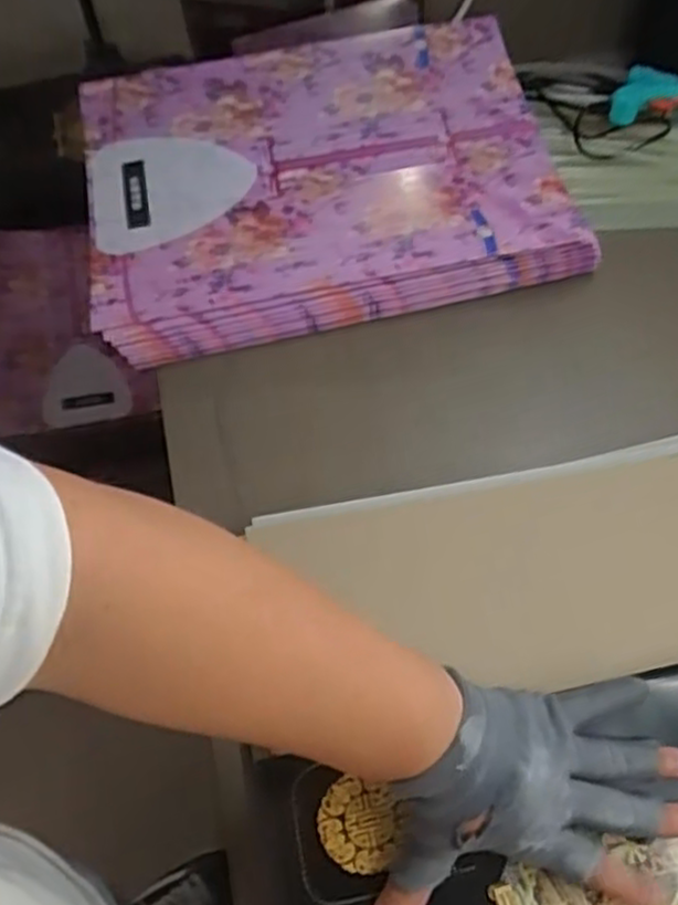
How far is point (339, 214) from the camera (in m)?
0.669
